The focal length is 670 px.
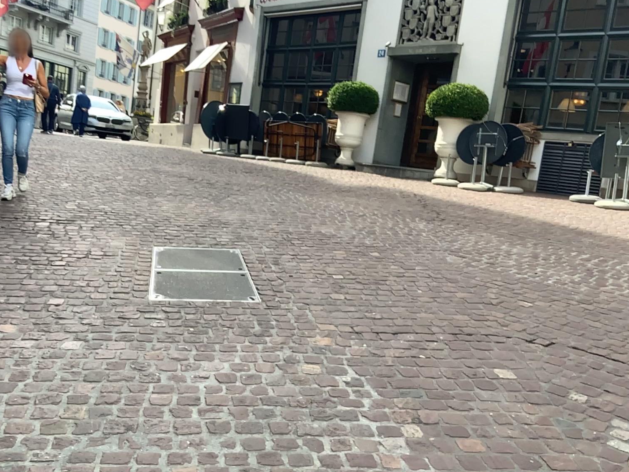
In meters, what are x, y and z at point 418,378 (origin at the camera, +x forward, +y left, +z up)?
(3.09, -0.48, -0.66)

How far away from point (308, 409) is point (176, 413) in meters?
0.52

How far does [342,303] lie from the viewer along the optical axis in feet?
13.5

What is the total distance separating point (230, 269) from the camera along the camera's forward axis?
460 centimetres

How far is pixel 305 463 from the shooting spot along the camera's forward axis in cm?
228

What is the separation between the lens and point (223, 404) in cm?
264

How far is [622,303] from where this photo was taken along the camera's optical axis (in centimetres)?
467

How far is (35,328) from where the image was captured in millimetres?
3215

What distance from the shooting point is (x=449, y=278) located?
4895 millimetres

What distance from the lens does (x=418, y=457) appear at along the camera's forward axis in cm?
241

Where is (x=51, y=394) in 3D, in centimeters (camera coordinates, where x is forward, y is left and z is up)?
(257, 104, -62)

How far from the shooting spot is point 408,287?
4.57m

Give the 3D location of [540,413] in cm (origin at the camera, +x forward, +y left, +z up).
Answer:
(285, -95, -75)

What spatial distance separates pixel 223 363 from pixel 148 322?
63 centimetres
